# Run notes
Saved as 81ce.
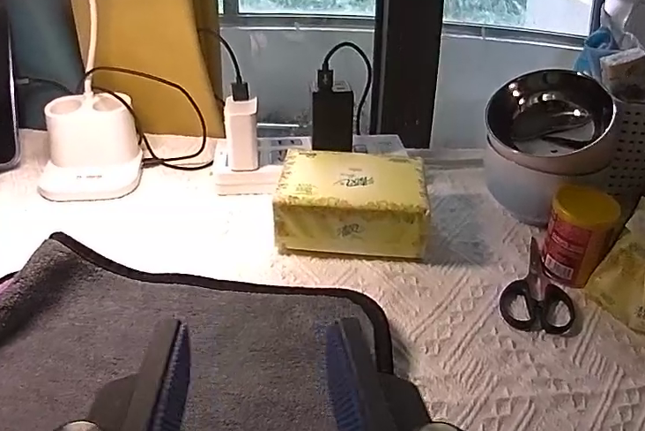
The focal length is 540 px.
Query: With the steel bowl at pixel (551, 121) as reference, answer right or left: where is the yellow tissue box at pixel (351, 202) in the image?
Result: left
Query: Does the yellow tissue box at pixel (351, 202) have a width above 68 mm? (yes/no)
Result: yes
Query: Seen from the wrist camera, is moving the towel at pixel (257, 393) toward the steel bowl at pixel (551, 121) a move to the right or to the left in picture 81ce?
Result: right
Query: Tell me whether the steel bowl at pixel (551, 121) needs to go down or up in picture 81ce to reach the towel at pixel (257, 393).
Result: down
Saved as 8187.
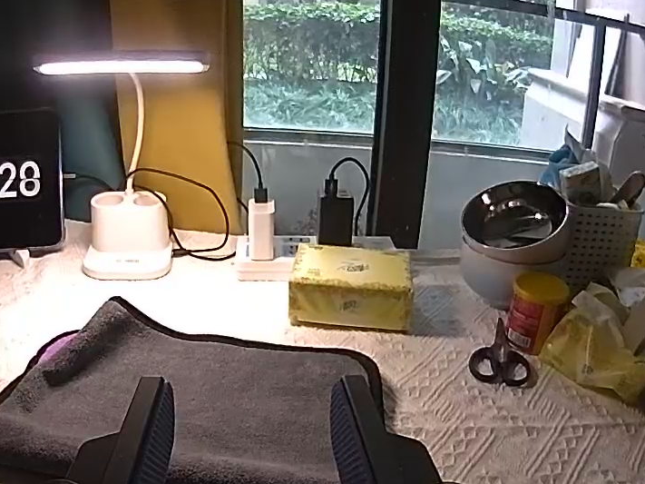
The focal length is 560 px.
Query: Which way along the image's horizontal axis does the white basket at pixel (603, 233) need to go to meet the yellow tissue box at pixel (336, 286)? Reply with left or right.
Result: left
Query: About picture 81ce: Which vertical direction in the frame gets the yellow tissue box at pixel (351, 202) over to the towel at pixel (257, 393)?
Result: down
